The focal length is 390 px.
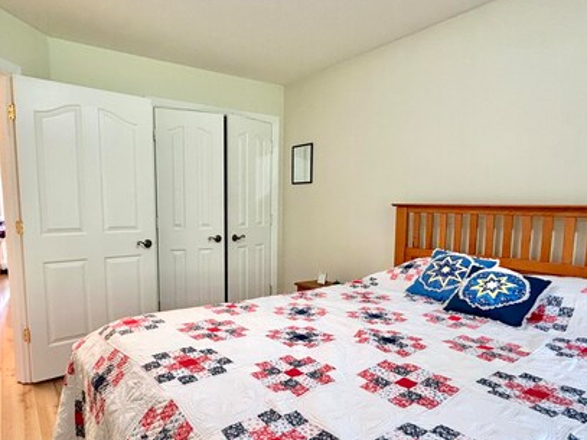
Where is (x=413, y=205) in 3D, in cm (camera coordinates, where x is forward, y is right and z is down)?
(275, 80, -8)

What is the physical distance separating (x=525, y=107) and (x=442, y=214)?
2.40 ft

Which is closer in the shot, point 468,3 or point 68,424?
point 68,424

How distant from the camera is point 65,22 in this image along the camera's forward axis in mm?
2522

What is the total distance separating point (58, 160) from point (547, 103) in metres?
2.91

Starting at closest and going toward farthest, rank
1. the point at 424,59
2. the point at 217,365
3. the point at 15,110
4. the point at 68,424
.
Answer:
1. the point at 217,365
2. the point at 68,424
3. the point at 15,110
4. the point at 424,59

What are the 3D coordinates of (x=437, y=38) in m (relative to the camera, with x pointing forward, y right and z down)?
(2.72, 0.91, -1.15)

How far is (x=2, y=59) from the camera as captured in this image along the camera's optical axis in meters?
2.29

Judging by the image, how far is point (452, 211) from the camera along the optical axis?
256 cm

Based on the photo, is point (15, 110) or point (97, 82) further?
point (97, 82)

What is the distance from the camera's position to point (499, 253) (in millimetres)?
2363

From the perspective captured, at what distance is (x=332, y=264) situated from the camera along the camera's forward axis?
349 cm

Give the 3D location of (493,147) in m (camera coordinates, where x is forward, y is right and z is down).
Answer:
(2.47, 1.17, -0.41)

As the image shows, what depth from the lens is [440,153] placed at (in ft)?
8.92

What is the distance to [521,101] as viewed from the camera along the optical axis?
7.75 ft

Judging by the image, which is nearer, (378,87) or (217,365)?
(217,365)

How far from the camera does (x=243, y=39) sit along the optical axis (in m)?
2.89

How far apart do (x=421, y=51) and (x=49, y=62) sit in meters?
2.59

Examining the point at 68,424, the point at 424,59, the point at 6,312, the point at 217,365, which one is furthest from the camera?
the point at 6,312

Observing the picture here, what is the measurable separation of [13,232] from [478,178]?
2943 millimetres

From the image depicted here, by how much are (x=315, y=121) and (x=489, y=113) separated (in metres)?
1.54

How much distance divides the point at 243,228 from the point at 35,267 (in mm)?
1755

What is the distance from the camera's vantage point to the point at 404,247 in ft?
9.21
